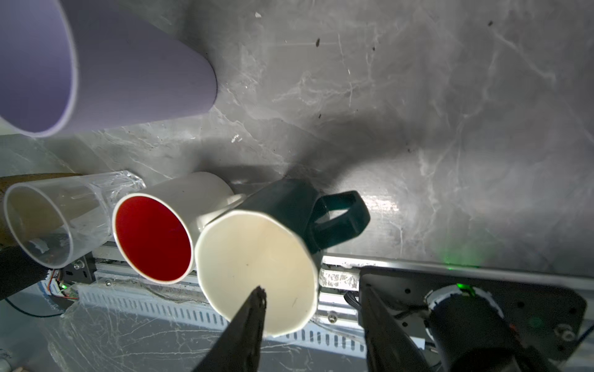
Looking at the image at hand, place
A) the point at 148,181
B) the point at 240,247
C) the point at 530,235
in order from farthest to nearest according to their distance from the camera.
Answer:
the point at 148,181 → the point at 530,235 → the point at 240,247

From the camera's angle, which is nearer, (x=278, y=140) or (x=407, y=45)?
(x=407, y=45)

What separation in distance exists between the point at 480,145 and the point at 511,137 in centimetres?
2.3

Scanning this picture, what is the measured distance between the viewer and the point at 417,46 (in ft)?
0.58

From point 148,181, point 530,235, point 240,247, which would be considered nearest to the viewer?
point 240,247

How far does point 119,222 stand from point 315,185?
0.19 meters

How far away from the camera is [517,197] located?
0.616 ft

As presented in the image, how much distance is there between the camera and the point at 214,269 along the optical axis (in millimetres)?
147

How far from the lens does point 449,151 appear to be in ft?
0.62

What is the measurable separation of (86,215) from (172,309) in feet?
0.59

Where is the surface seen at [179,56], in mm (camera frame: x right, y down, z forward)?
(-105, -93, 167)

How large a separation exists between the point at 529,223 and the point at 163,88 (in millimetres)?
327

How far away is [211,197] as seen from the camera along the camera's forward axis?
0.686 feet

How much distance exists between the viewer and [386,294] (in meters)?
0.23

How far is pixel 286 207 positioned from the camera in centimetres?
13.6

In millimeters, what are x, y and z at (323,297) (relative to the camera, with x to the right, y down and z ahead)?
(16, 135, 254)

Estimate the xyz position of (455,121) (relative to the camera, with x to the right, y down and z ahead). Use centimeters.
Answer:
(12.7, -4.8, 18.4)

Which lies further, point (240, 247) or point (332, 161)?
point (332, 161)

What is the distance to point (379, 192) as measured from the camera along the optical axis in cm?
21.3

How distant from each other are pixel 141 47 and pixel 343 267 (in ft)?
0.83

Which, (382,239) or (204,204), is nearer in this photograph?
(204,204)

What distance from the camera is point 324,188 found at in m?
0.22

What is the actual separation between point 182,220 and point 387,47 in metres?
0.22
